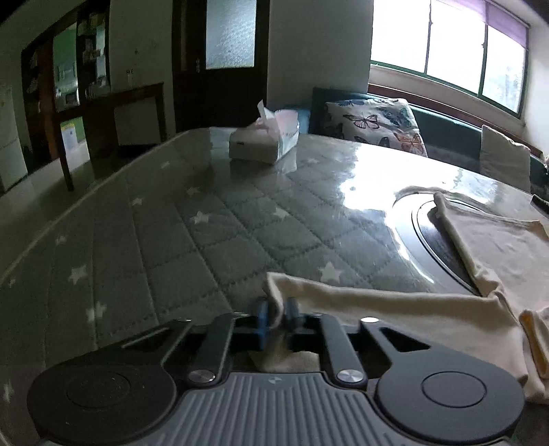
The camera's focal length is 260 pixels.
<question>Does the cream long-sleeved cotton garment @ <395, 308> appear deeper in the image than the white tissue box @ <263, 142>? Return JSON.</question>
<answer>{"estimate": false}</answer>
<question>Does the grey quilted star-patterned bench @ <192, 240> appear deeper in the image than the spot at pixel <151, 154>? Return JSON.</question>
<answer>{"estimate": false}</answer>
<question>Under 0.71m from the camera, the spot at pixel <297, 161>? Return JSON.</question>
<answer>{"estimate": true}</answer>
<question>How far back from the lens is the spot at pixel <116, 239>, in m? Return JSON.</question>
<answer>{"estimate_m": 0.235}</answer>
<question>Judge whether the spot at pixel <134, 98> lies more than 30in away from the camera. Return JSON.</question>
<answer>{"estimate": true}</answer>
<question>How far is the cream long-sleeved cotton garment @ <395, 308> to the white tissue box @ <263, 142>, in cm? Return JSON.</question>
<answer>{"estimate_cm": 30.7}</answer>
